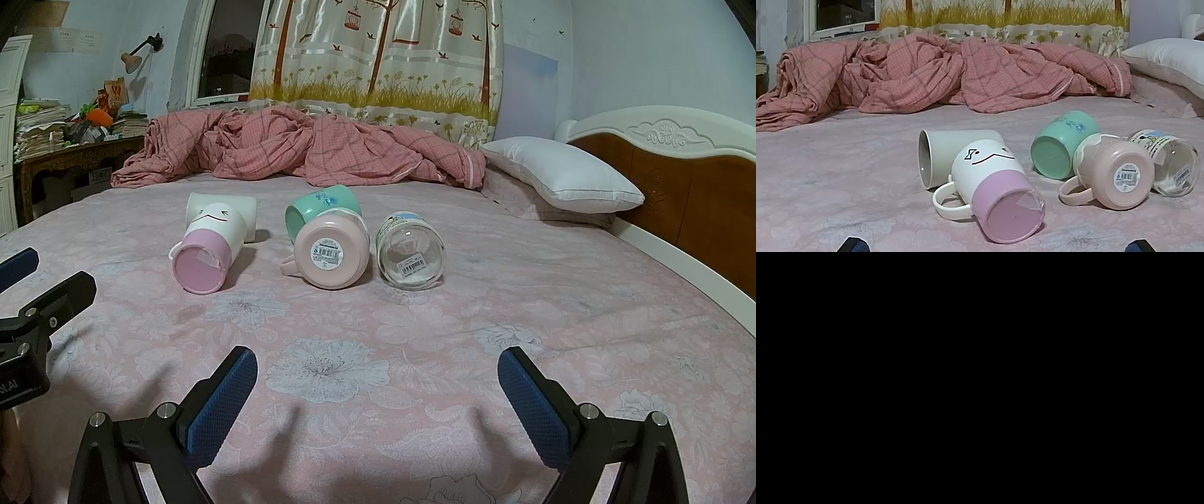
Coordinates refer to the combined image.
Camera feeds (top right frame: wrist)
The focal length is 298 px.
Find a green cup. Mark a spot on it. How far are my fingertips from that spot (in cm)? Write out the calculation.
Where the fingertips would meet: at (995, 231), depth ≈ 13.1 cm
Green cup: at (1062, 143), depth ≈ 40.3 cm
Ahead = object depth − fingertip depth = 40.3 − 13.1 = 27.2 cm
Right of the fingertips ≈ 9.3 cm
Down from the fingertips ≈ -4.9 cm
Distance = √(ahead² + right² + down²) = √(27.2² + 9.3² + (-4.9)²) = 29.2 cm
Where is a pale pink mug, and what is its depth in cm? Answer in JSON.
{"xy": [1116, 172], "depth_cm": 31.4}
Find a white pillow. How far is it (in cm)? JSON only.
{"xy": [1201, 68], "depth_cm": 75.6}
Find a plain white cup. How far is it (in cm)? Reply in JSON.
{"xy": [943, 153], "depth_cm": 37.6}
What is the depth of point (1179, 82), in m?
0.903
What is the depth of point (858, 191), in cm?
38.0
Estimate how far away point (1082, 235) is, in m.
0.277
